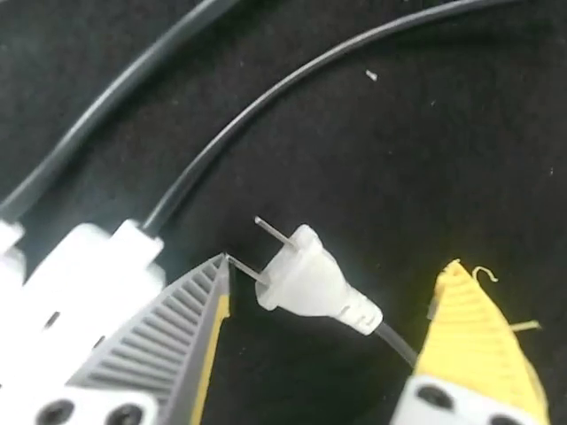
the depth at the white two-prong plug at 310,279? Give it in metres.
0.111

the depth at point 15,377? Give it in metres.
0.093

the depth at point 269,128? Give it in metres.
0.110

the depth at point 276,386? Give it in metres.
0.132

the depth at point 27,56? Give it in metres.
0.095

the depth at point 542,161? Give it in metres.
0.129

